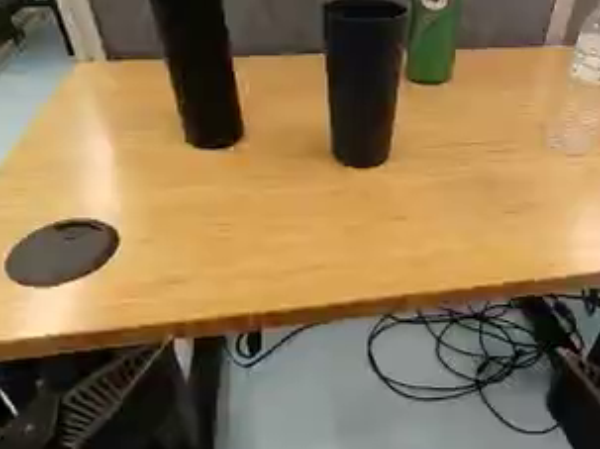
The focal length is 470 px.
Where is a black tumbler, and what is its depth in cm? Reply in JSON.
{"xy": [365, 30], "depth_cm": 45.1}
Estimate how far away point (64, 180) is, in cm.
52.2
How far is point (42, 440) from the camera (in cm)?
11.6
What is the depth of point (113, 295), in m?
0.40
